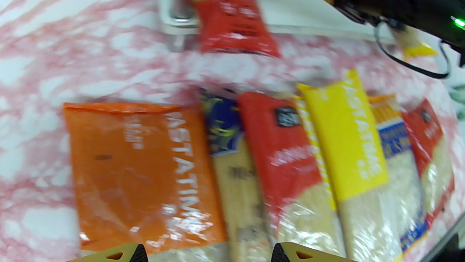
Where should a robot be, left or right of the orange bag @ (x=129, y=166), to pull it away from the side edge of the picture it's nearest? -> right
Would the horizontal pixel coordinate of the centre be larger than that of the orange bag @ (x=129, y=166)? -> yes
